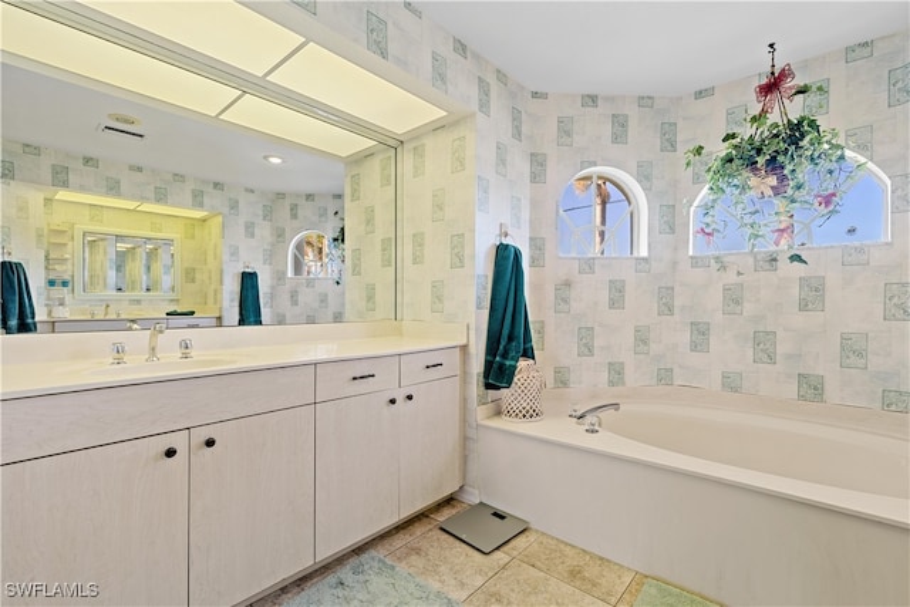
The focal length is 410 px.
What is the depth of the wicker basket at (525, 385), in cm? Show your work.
Opposite edges: (522, 358), (522, 421)
True size ~ 34.9 cm
Size in pixels = 421 - 358 = 63 px
Distance from the camera = focal length * true size / size in pixels = 410 * 34.9 / 63 = 227.1 cm
